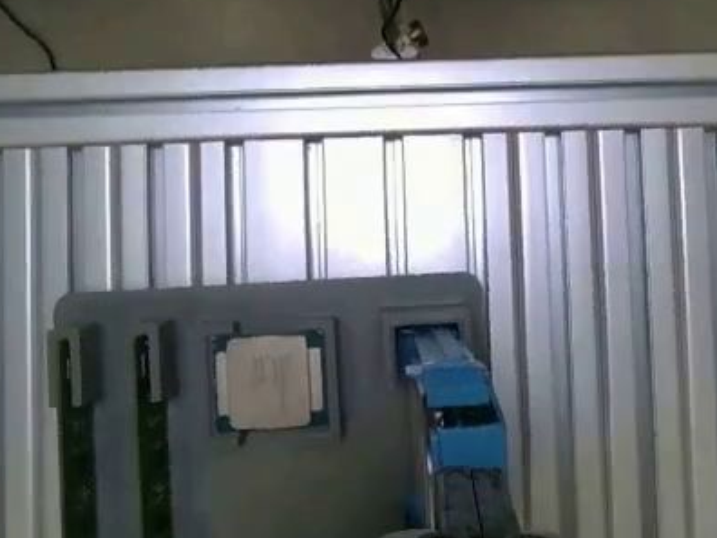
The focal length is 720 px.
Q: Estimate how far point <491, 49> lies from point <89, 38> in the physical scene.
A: Around 67.7 cm, point to point.
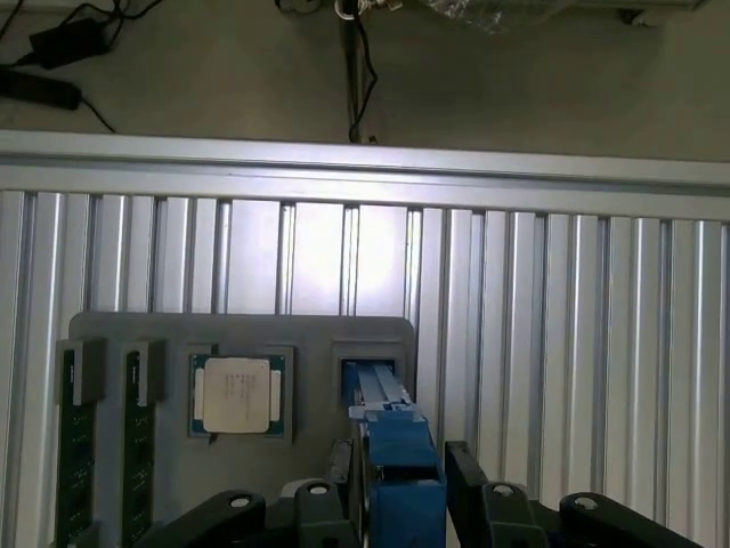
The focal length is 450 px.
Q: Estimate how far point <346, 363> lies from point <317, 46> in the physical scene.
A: Around 109.3 cm, point to point.
